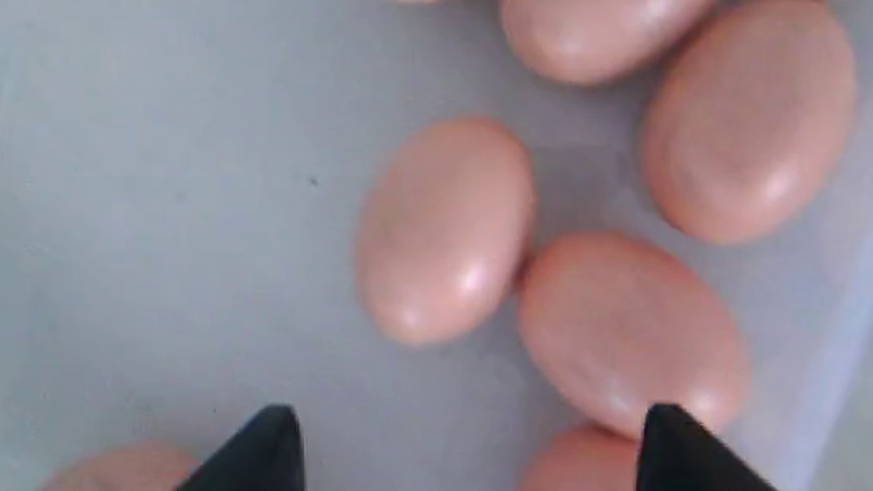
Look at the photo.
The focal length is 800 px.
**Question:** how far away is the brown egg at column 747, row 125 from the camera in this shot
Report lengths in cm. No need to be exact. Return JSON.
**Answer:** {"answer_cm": 17}

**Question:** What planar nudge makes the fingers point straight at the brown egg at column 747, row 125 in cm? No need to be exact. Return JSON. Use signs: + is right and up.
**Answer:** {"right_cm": 6, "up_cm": 4}

